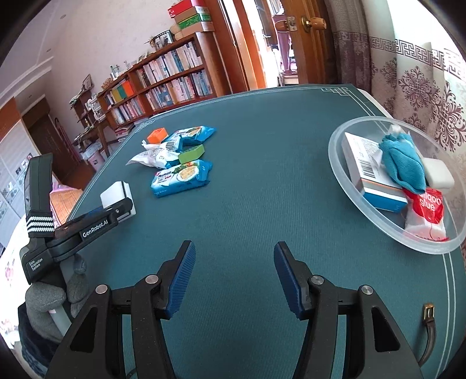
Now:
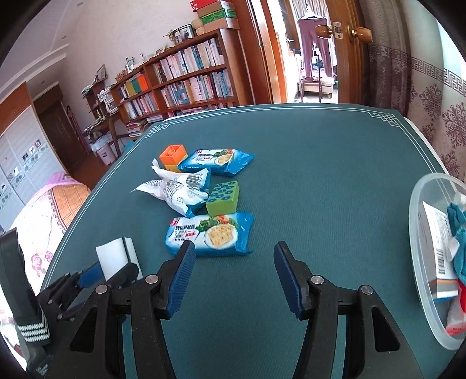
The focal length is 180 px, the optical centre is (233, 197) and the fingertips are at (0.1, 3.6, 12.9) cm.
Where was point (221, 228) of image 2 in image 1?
[188, 169]
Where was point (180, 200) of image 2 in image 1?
[161, 157]
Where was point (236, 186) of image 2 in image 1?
[201, 146]
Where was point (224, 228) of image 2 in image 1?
[190, 168]
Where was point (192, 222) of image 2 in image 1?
[169, 170]
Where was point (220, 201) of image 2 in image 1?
[187, 152]
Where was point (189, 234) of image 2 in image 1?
[167, 177]
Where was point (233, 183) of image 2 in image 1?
[199, 145]
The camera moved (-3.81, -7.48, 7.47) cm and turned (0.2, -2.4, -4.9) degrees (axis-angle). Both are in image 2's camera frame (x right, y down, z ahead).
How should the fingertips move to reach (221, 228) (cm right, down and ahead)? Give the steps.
Same point in image 1: (188, 169)
Lens distortion: small
Without the rotation = (188, 169) rotated by (-0.2, 2.4, 4.9) degrees = (198, 167)
Parallax in y = 167 - 228 = -61 px
Pixels from centre = 167 - 197 = -30 px
Depth = (focal length * move down - pixels from centre * move ahead) / parallax = (180 * (-7.48) - (-30) * 7.47) / (-61) = (-1346.4 - (-224.1)) / (-61) = -1122.3 / (-61) = 18.4 cm
Right of the camera = (x - centre x) * depth / focal length = (221 - 233) * 18.4 / 180 = -1.2 cm
Down from the camera = (y - centre y) * depth / focal length = (228 - 197) * 18.4 / 180 = 3.2 cm
Offset = (right, down, depth) - fingertips = (-1.2, 3.2, 18.4) - (0.1, 3.6, 12.9) = (-1.3, -0.4, 5.5) cm
If I closed now, would that point be between the fingertips? no
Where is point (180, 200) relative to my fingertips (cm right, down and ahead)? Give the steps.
Same point in image 1: (161, 157)
Lens distortion: too large to triangulate
Depth: about 19.7 cm
Right of the camera: about -6.0 cm
Down from the camera: about 0.3 cm
Offset = (right, down, depth) - fingertips = (-6.0, 0.3, 19.7) - (0.1, 3.6, 12.9) = (-6.1, -3.3, 6.8) cm
If I closed now, would that point be between the fingertips? no
